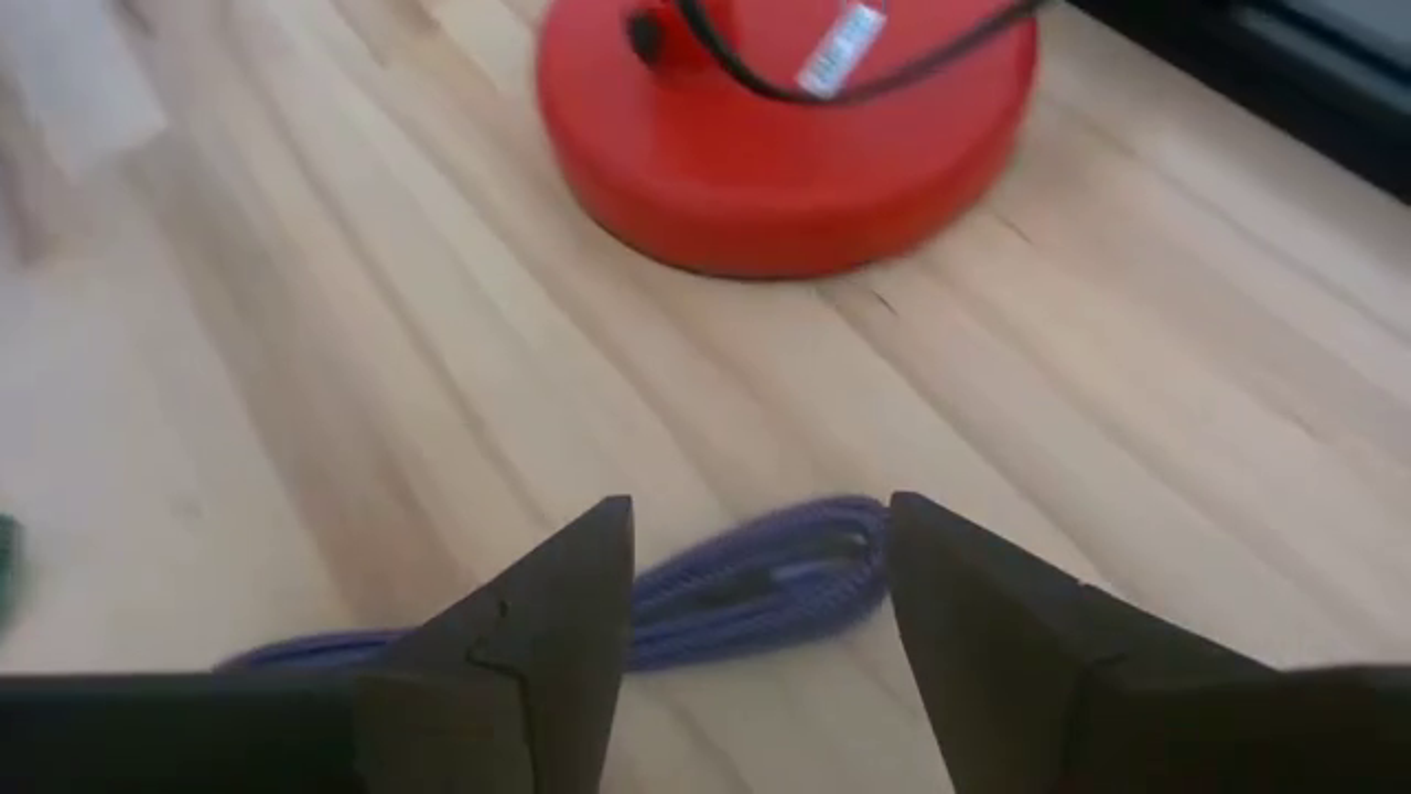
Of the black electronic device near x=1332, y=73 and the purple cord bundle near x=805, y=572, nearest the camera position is the purple cord bundle.
